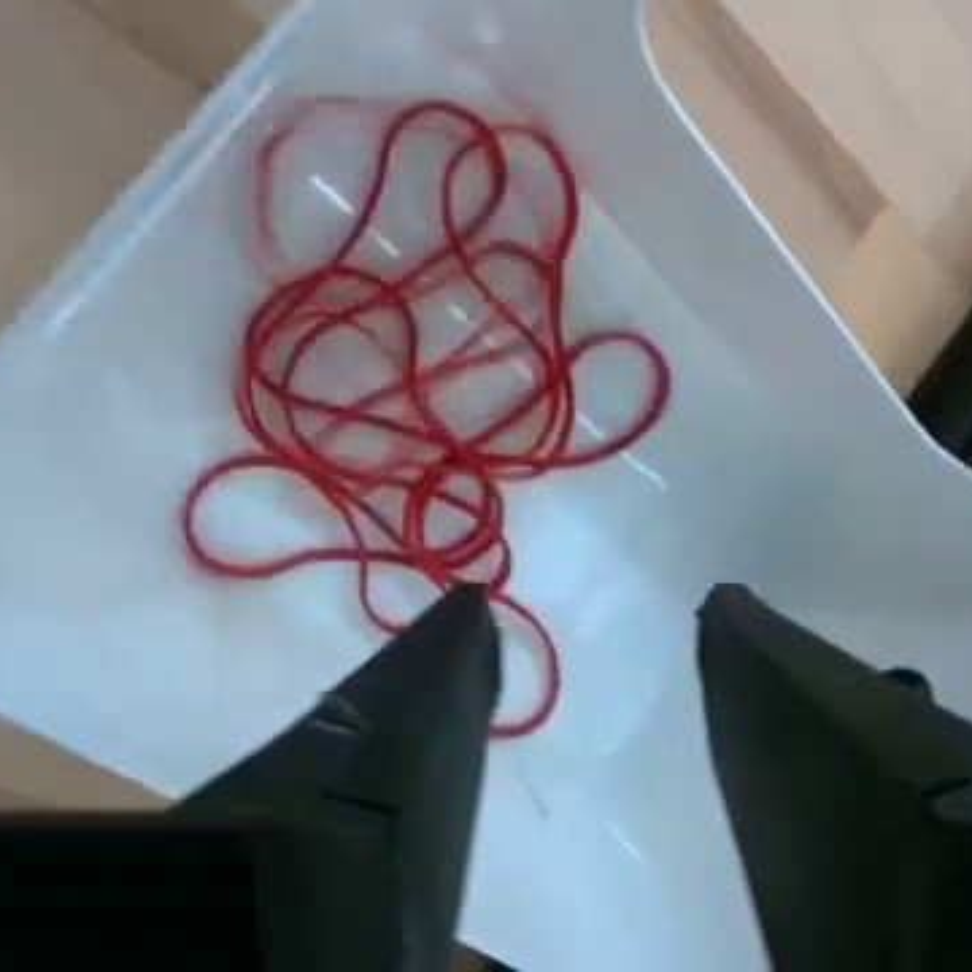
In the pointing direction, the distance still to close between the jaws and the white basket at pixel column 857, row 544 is 102 millimeters.
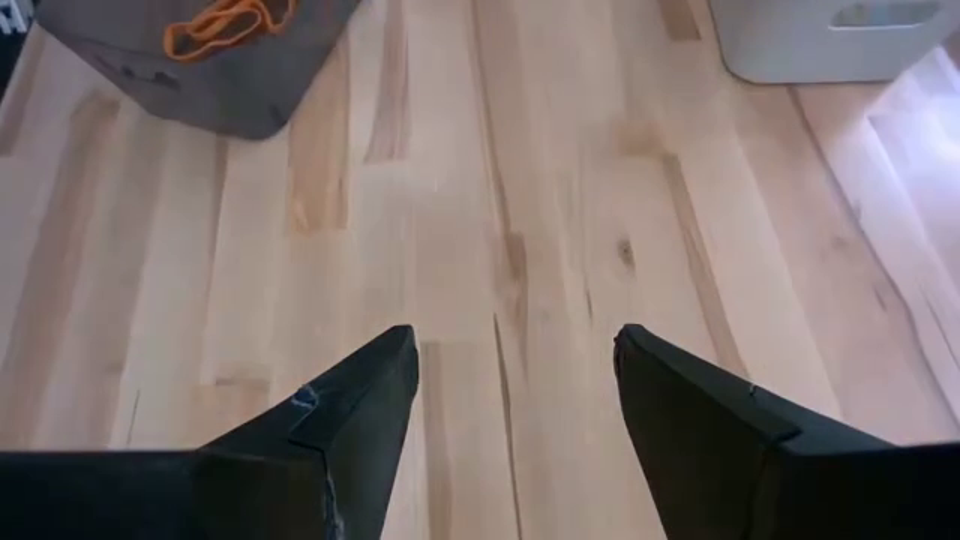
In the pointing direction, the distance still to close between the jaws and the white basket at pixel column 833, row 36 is 230 millimeters.
